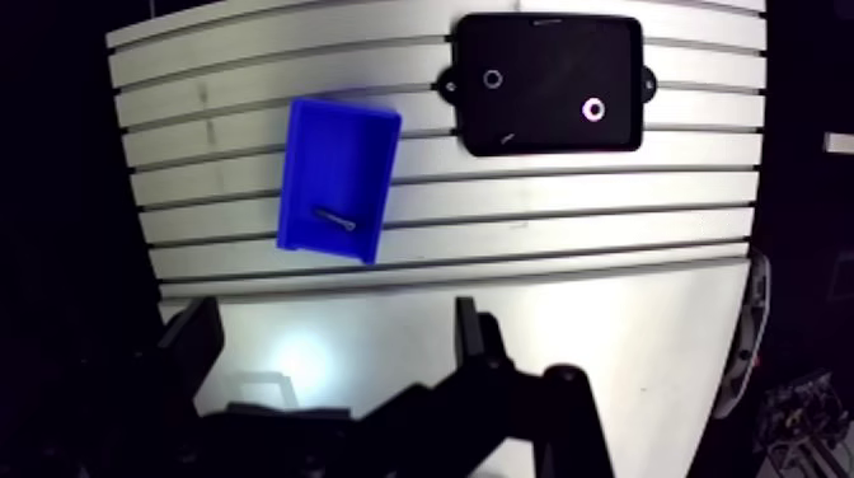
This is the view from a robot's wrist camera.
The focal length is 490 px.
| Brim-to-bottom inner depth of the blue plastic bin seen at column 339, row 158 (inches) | 2.8 |
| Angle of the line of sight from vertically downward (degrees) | 20 |
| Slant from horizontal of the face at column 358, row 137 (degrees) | 4 |
